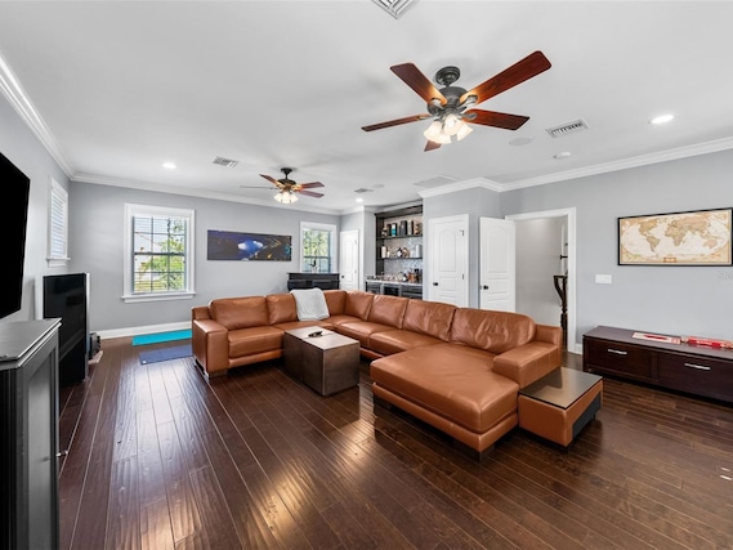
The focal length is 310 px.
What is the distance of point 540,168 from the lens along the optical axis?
4.54 m

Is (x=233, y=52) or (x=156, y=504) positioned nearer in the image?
(x=156, y=504)

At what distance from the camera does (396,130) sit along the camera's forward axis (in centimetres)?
327

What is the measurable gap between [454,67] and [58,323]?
2672 millimetres

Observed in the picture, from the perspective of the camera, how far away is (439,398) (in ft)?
7.42

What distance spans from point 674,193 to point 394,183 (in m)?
3.59

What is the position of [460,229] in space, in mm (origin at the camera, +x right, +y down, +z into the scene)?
(1564, -762, 5277)

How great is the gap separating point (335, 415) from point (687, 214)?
180 inches

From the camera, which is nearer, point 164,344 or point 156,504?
point 156,504

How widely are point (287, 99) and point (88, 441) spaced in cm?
311

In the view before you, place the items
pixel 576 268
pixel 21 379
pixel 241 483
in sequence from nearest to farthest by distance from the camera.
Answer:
pixel 21 379 → pixel 241 483 → pixel 576 268

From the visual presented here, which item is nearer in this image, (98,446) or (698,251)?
(98,446)

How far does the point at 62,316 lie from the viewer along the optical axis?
3.04 meters

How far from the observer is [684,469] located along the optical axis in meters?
2.12

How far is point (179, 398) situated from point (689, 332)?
568cm

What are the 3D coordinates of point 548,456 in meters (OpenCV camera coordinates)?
(1.25, 1.26, 2.21)

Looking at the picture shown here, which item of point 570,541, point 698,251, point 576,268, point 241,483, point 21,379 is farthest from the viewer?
point 576,268

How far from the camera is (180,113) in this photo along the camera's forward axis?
2.83 metres

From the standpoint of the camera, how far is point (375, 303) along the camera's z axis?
4.80m

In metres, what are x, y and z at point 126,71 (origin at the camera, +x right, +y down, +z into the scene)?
(-1.80, -1.52, 2.20)

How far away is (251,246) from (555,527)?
6.37 meters

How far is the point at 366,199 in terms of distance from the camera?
6617mm

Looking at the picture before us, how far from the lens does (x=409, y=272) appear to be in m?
7.11
